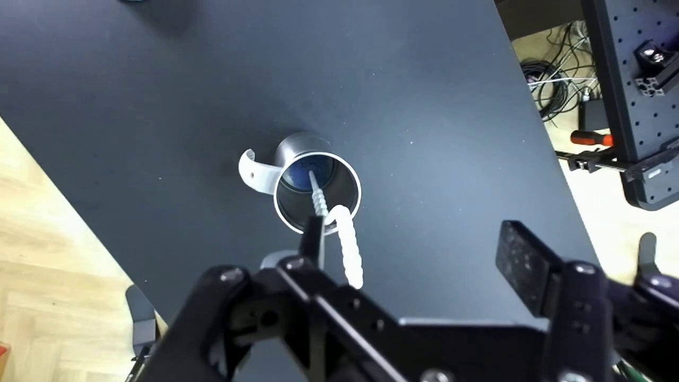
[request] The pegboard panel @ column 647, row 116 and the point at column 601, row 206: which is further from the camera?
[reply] the point at column 601, row 206
